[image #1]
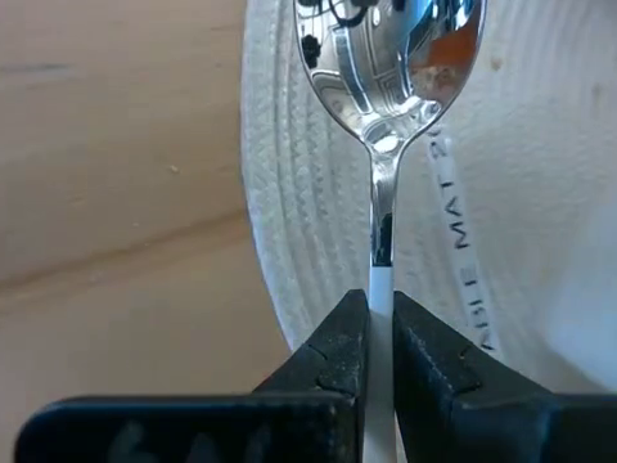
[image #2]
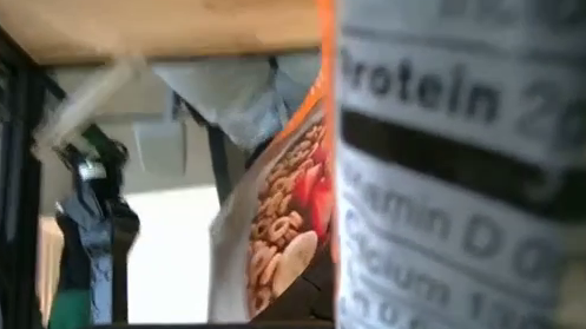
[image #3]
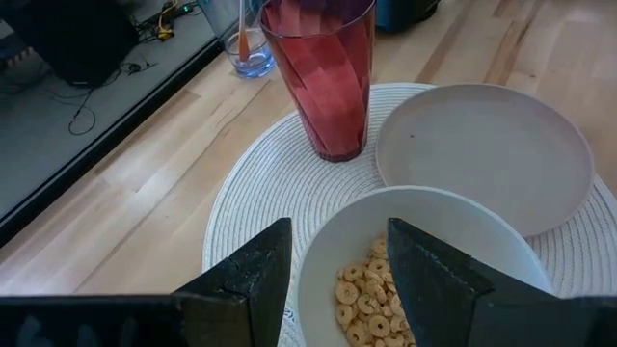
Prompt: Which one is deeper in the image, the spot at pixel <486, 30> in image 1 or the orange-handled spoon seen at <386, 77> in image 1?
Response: The spot at pixel <486, 30> in image 1.

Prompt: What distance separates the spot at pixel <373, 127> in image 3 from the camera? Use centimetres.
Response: 36.4 cm.

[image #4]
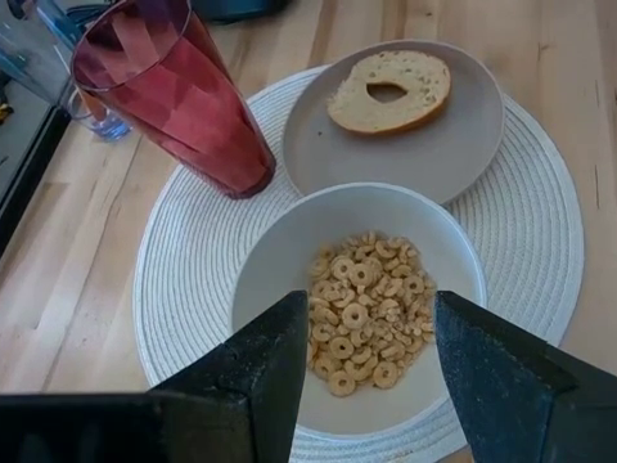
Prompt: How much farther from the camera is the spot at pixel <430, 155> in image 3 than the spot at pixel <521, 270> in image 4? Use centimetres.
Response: 4.9 cm.

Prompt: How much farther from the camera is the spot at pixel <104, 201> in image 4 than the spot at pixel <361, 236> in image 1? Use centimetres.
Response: 33.2 cm.

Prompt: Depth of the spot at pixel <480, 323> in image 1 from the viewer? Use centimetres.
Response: 13.1 cm.

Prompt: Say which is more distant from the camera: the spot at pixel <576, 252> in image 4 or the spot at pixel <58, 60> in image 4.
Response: The spot at pixel <58, 60> in image 4.

